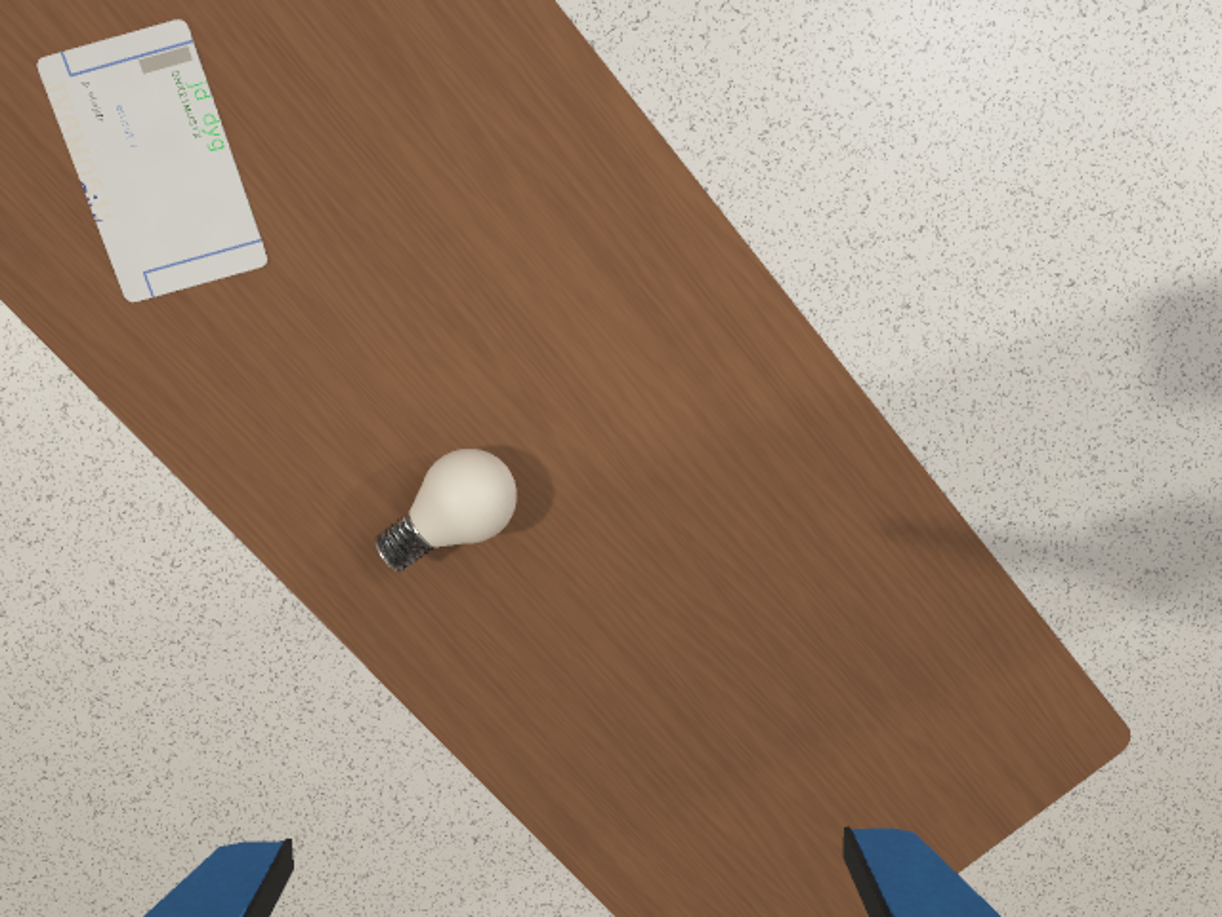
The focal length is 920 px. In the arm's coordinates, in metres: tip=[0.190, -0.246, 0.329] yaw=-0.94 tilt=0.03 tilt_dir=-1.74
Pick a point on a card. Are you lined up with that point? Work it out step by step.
Card: at (153, 159)
Where the gripper would land: (571, 450)
Error right in the picture ≈ -0.145 m
Error up in the picture ≈ 0.108 m
Picture right, in the arm's axes = (cos(yaw), sin(yaw)) = (cos(-0.94), sin(-0.94)) = (0.590, -0.808)
Picture up, in the arm's axes = (-sin(yaw), cos(yaw)) = (0.808, 0.590)
Move = error right × picture right + error up × picture up = -0.145 × (0.590, -0.808) + 0.108 × (0.808, 0.590) = (0.002, 0.181) m
New position = tip + move = (0.190, -0.246) + (0.002, 0.181) = (0.192, -0.065) m
Length of the move = √(0.002² + 0.181²) = 0.181 m
Lined up (within 0.02 m)? 0.181 ≥ 0.02, so no
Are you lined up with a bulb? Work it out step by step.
Bulb: at (451, 507)
Where the gripper would land: (571, 450)
Error right in the picture ≈ -0.042 m
Error up in the picture ≈ -0.013 m
Picture right, in the arm's axes = (cos(yaw), sin(yaw)) = (cos(-0.94), sin(-0.94)) = (0.590, -0.808)
Picture up, in the arm's axes = (-sin(yaw), cos(yaw)) = (0.808, 0.590)
Move = error right × picture right + error up × picture up = -0.042 × (0.590, -0.808) + (-0.013) × (0.808, 0.590) = (-0.035, 0.026) m
New position = tip + move = (0.190, -0.246) + (-0.035, 0.026) = (0.155, -0.220) m
Length of the move = √((-0.035)² + 0.026²) = 0.044 m
Lined up (within 0.02 m)? 0.044 ≥ 0.02, so no
